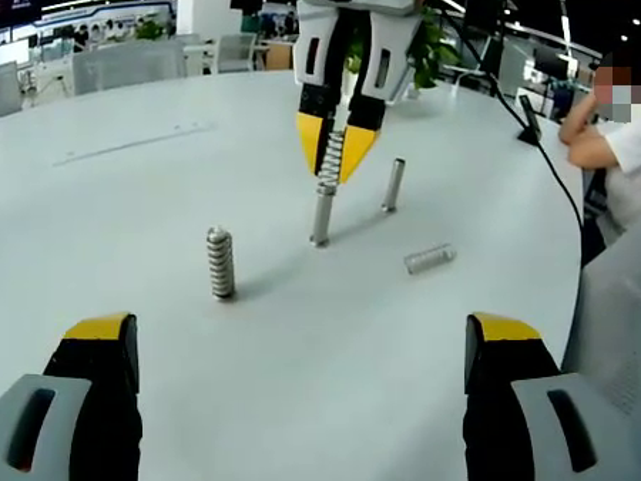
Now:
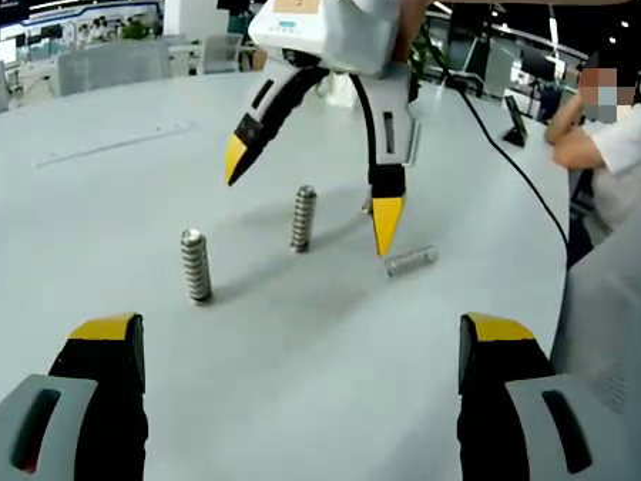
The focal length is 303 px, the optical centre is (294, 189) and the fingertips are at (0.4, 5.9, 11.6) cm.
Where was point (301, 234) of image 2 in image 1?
[321, 230]
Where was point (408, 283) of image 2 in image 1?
[426, 281]
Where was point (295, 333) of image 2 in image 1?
[314, 331]
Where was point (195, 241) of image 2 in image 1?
[221, 238]
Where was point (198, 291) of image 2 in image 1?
[222, 287]
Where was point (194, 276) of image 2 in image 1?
[218, 273]
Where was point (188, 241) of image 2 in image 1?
[214, 238]
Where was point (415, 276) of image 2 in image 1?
[434, 274]
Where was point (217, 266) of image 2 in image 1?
[240, 264]
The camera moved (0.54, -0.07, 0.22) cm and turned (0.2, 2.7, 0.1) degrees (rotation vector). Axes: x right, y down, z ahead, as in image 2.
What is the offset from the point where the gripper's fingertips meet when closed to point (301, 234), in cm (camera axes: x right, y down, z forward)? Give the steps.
In image 1: (321, 230)
Lens distortion: small
Corrected for the turn = (321, 230) rotated by (-0.2, -2.7, -0.1) degrees = (307, 231)
Disparity in x = 307 - 301 = 6 px, too small to triangulate
Depth by eye ≈ 24.5 cm
Right of the camera = (x - centre x) × depth / focal length = (301 - 294) × 24.5 / 303 = 0.6 cm
Down from the camera = (y - centre y) × depth / focal length = (234 - 189) × 24.5 / 303 = 3.6 cm
Offset = (right, down, depth) - fingertips = (0.6, 3.6, 24.5) - (0.4, 5.9, 11.6) = (0.2, -2.3, 12.9) cm
If I closed now, would that point be between the fingertips? no
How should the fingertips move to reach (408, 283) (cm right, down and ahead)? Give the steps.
In image 1: (426, 281)
Lens distortion: too large to triangulate
Depth by eye ≈ 22.4 cm
Right of the camera ≈ 9.1 cm
Down from the camera ≈ 7.7 cm
Offset = (right, down, depth) - fingertips = (9.1, 7.7, 22.4) - (0.4, 5.9, 11.6) = (8.7, 1.8, 10.8) cm
If I closed now, would that point be between the fingertips? no
